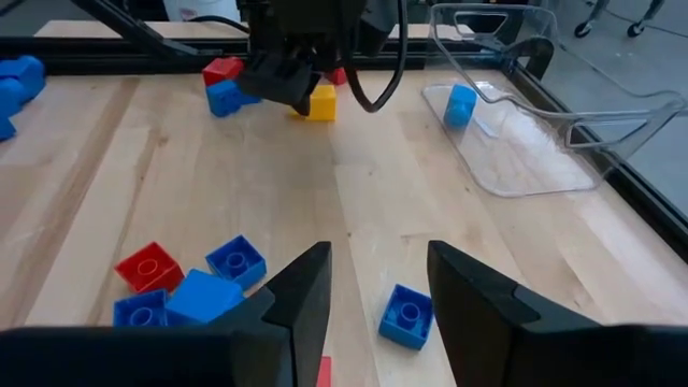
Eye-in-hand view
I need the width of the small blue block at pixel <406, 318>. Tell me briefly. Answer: About 3.2 cm, judging by the image.
